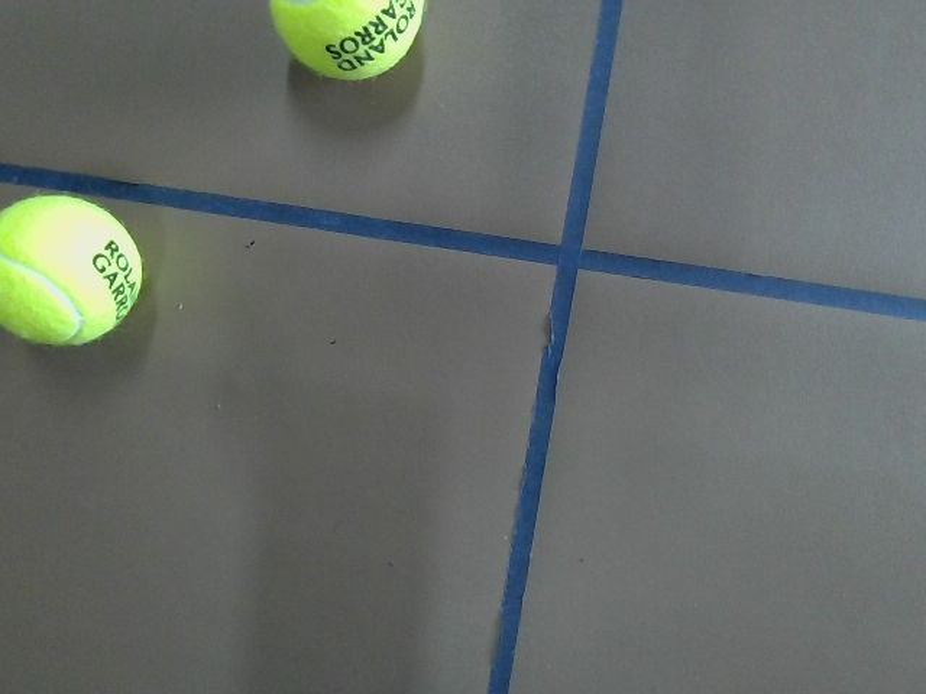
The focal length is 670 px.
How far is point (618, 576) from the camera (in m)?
0.328
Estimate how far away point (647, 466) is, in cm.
32.7
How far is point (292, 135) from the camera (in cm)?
33.7
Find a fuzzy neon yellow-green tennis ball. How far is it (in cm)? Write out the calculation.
Location: (68, 256)
Edges: (70, 197), (70, 344)
Span in pixels = 344 - 197 = 147 px
Actual span ≈ 6.6 cm
Distance from the camera = focal length × actual span / span in pixels = 670 × 6.6 / 147 = 30.1 cm
